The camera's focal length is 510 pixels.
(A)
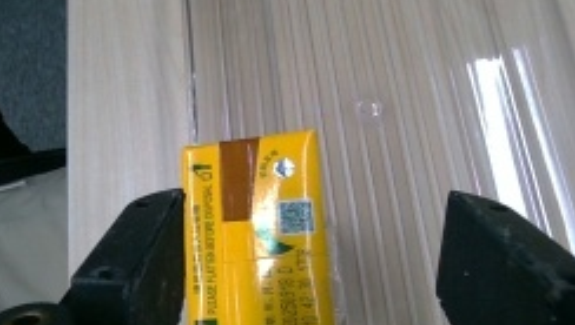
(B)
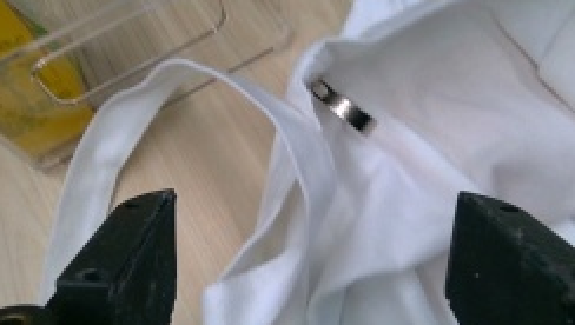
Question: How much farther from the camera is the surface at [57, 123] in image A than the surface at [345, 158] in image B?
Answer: 77.0 cm

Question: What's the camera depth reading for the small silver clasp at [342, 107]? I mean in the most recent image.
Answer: 22.2 cm

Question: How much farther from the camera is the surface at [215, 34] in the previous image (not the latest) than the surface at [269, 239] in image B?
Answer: 11.2 cm

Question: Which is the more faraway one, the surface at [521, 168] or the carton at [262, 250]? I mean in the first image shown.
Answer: the surface at [521, 168]

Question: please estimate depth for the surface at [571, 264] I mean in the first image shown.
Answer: 7.2 cm

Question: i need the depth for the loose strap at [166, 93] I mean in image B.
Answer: 23.9 cm

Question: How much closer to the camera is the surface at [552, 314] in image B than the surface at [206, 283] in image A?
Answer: 6.5 cm

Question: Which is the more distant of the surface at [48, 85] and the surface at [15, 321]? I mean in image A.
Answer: the surface at [48, 85]

